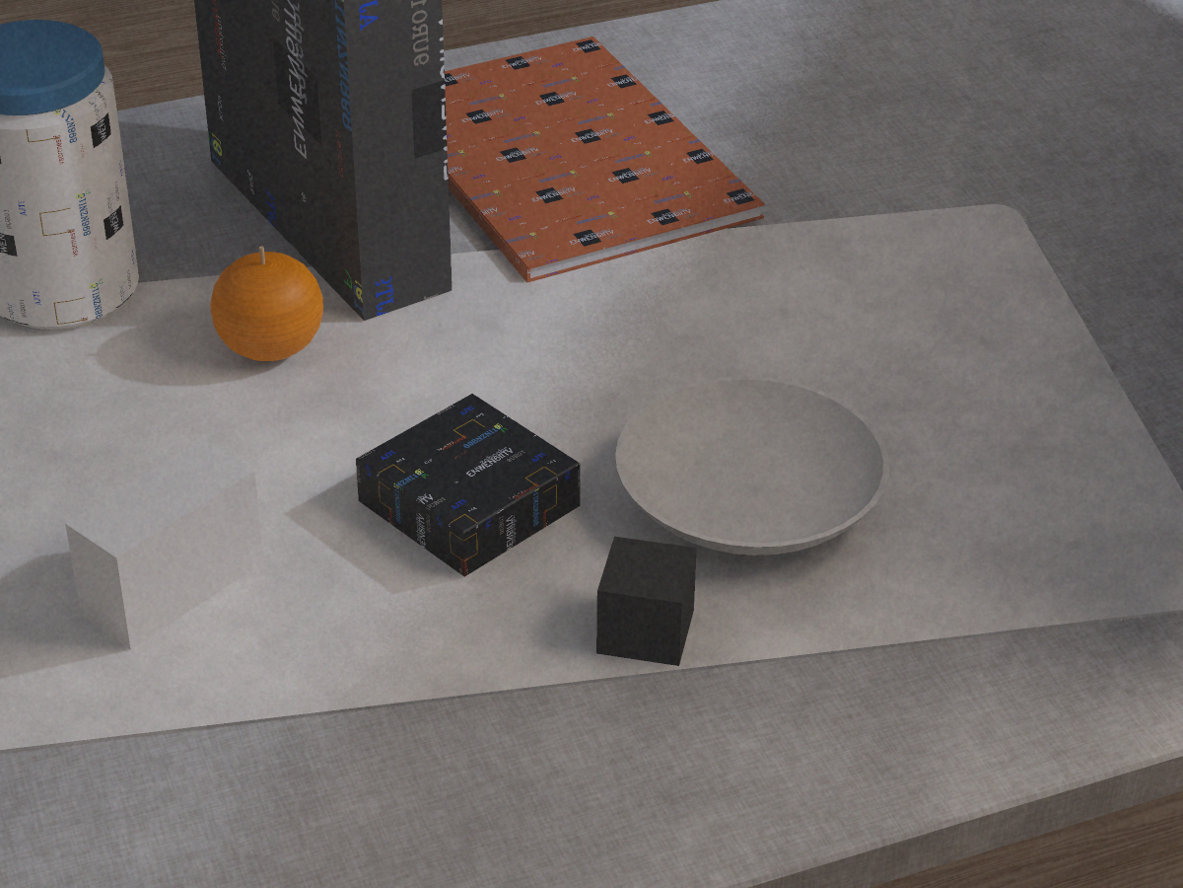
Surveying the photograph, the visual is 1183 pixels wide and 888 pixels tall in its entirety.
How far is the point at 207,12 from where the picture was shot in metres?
1.36

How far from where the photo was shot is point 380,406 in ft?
4.11

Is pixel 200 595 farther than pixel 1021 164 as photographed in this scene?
No

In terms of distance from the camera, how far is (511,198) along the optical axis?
139.4 centimetres

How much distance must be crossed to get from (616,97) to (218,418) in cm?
38.1

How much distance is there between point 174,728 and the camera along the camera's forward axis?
3.494 feet

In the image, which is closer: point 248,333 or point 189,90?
point 248,333

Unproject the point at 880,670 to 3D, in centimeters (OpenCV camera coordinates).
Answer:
(13.4, 10.4, 110.1)

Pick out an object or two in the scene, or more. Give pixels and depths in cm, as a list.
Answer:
- box (468, 483): 115.7 cm

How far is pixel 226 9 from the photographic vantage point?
133.5 cm

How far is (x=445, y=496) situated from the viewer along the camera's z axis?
114.9 cm

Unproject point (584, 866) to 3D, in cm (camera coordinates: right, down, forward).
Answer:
(-0.3, 17.8, 100.5)

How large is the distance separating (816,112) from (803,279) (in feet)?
0.62

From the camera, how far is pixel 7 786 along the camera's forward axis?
3.409 ft

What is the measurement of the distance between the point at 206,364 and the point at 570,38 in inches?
16.29

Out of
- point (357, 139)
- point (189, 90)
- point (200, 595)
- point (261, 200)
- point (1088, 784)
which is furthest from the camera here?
point (189, 90)

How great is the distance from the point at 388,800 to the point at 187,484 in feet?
0.61

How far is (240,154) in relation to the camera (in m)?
1.39
